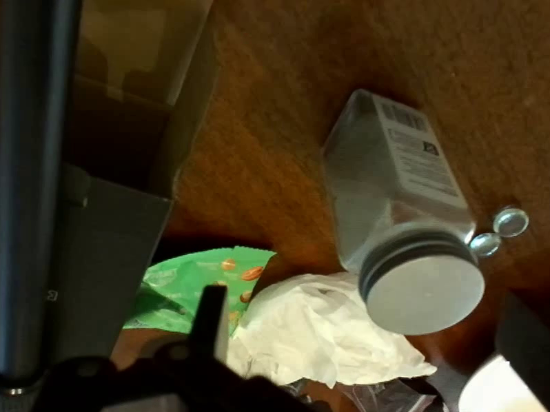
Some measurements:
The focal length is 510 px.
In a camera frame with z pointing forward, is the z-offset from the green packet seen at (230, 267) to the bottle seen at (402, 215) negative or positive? negative
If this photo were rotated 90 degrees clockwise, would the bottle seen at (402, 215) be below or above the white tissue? below
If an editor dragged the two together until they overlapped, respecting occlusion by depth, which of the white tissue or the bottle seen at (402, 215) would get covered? the white tissue
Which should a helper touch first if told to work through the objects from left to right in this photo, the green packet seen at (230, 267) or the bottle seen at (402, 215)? the green packet
